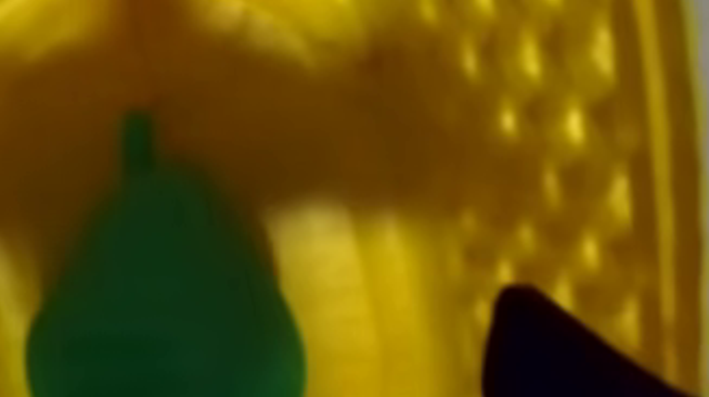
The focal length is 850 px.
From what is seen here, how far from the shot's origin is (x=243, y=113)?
0.224m

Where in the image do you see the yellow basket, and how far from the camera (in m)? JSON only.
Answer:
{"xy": [486, 3], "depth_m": 0.187}

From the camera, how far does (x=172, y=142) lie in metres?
0.220

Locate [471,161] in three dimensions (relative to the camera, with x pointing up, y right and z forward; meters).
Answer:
(0.009, 0.030, 0.217)

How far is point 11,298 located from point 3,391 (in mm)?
30

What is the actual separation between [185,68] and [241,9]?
22 mm

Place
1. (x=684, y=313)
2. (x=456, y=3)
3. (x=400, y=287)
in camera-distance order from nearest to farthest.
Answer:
(x=684, y=313) → (x=456, y=3) → (x=400, y=287)

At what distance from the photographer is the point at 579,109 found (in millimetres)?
177

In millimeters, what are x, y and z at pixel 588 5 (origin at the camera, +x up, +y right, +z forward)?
(38, 48, 162)

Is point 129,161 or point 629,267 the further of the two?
point 129,161

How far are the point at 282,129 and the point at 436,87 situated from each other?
0.141 ft

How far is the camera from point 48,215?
0.215m

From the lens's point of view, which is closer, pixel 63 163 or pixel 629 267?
pixel 629 267

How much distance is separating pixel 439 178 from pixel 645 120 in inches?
3.03

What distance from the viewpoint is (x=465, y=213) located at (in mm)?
226

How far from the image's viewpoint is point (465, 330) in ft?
0.788

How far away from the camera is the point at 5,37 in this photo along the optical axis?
0.198 metres

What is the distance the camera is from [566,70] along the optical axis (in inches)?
6.92
